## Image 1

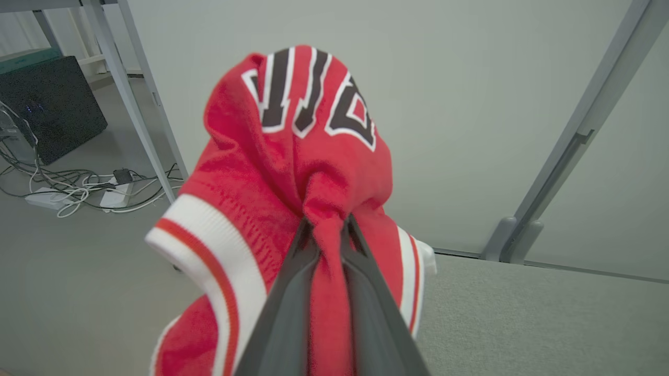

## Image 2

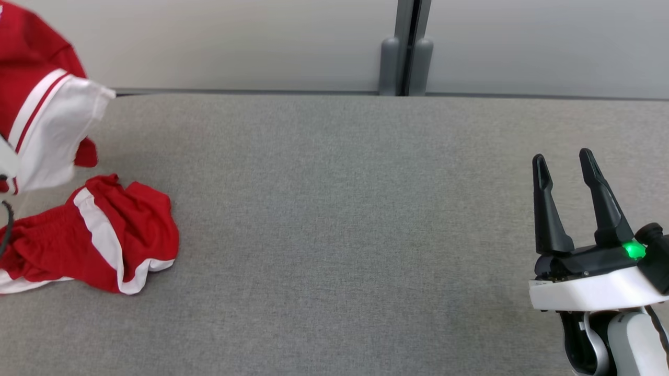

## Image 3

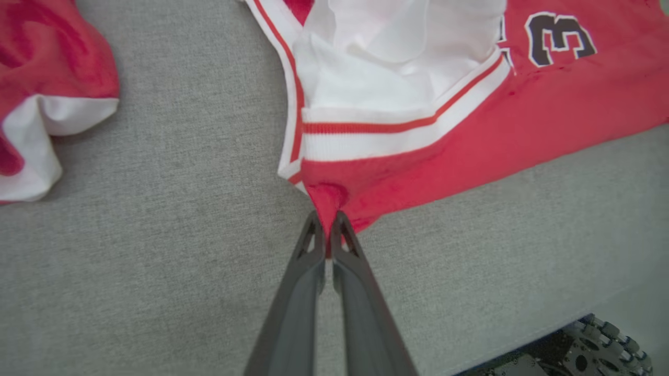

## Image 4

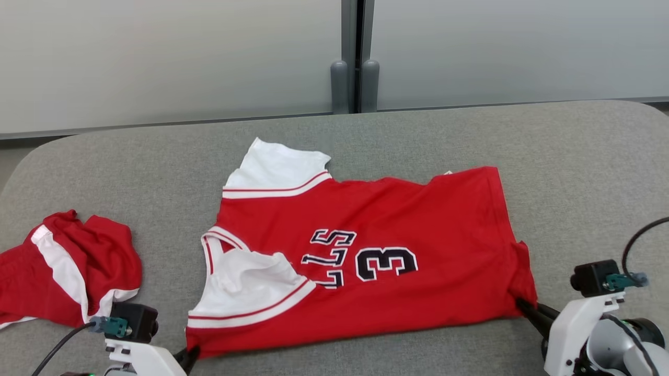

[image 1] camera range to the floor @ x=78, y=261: 862 mm.
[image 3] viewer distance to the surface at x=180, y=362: 130 mm.
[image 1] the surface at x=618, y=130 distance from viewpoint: 505 mm.
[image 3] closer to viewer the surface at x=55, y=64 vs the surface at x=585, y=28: The surface at x=55, y=64.
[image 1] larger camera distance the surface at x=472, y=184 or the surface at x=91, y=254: The surface at x=91, y=254.
